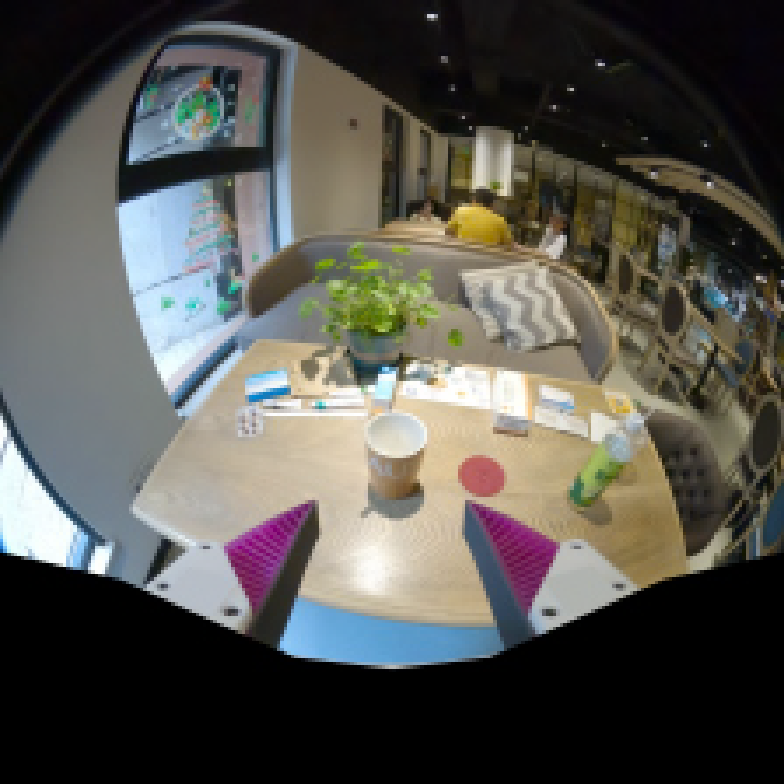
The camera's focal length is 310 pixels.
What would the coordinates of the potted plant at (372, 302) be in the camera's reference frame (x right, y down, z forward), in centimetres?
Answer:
(-4.5, -18.8, 63.7)
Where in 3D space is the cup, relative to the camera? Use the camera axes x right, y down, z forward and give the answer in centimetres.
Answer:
(0.5, 8.4, 48.7)
